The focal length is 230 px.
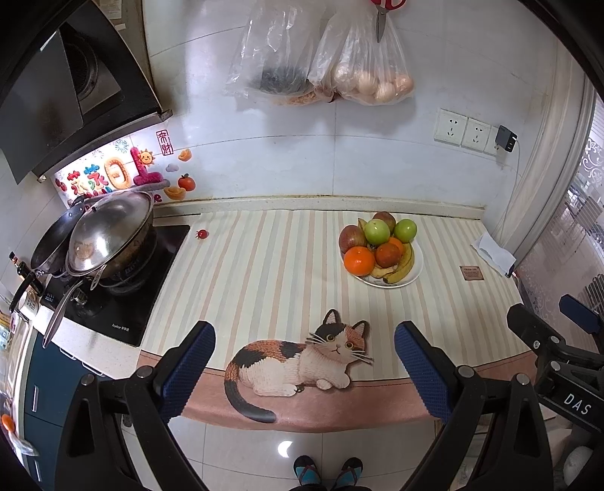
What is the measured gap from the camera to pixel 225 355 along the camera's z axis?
402 mm

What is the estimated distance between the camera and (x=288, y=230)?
625 millimetres

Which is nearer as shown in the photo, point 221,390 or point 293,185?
point 221,390

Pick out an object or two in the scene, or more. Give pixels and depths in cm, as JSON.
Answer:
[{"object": "lidded wok", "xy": [108, 234], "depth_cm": 40.1}, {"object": "white plate", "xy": [416, 271], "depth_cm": 48.6}, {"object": "small red tomato", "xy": [203, 234], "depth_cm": 62.0}]

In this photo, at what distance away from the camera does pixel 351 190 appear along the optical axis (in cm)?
63.4

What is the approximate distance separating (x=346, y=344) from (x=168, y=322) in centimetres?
39.0

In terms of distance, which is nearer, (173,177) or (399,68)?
(399,68)

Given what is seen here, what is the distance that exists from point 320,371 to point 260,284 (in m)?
0.23

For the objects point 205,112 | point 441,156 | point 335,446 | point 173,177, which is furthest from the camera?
point 335,446

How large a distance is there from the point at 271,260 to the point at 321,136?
0.33 m

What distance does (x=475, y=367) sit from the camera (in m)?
0.34

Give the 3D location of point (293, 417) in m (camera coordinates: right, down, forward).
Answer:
(-0.016, 0.273, 0.324)

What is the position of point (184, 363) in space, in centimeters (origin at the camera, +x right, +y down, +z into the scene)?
(-4.6, 4.1, 7.4)

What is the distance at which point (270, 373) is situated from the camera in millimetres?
381

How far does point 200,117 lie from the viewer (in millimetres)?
466

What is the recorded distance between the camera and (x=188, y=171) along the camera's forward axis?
1.944 ft

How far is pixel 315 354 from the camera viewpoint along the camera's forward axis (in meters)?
0.40

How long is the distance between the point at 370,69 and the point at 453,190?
0.47 metres
